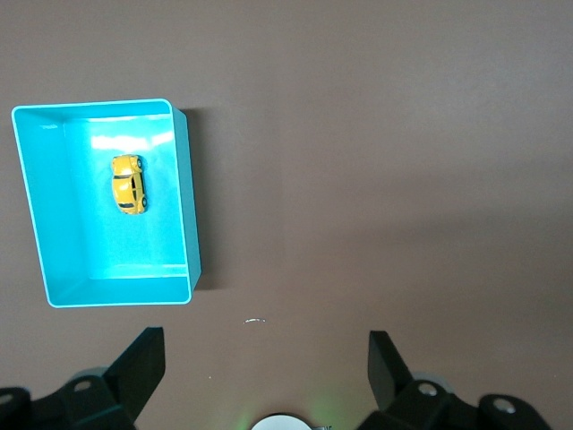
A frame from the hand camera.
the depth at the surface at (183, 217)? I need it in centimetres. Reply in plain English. The camera is separated from the surface at (183, 217) by 54.8 cm.
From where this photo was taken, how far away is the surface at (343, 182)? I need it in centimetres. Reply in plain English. The surface at (343, 182) has a depth from the camera of 62.4 cm.
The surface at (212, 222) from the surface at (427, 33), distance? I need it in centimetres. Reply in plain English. The real-world distance between the surface at (212, 222) and the surface at (427, 33) is approximately 49.3 cm.
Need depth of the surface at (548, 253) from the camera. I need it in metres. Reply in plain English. Seen from the camera, the surface at (548, 253) lies at a depth of 0.647 m.
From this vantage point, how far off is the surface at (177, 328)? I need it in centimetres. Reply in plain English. The surface at (177, 328) has a depth from the camera of 68.4 cm.
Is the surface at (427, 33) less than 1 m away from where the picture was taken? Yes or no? yes
